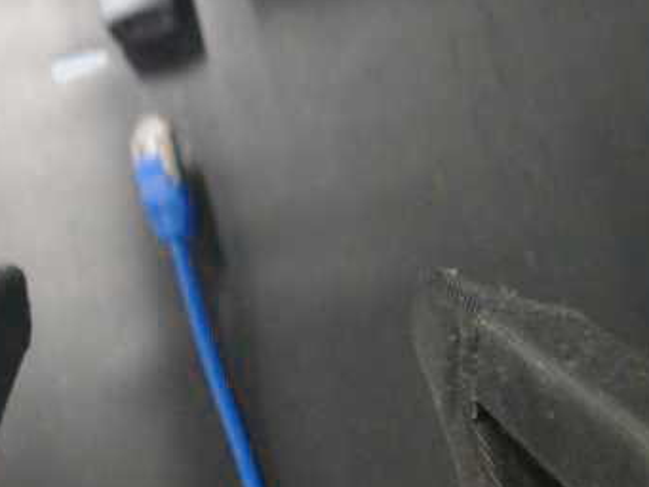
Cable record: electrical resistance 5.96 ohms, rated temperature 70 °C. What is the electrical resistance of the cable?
5.96 ohms

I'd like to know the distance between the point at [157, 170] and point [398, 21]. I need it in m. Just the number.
0.085

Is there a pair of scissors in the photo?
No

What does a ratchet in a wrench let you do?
Turn a fastener without repositioning the wrench

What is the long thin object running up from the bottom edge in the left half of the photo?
A blue cable

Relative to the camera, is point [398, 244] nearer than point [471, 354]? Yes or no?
no

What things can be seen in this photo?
A blue cable with a plug, a dark block, a small pale strip, gripper fingers, a grey surface

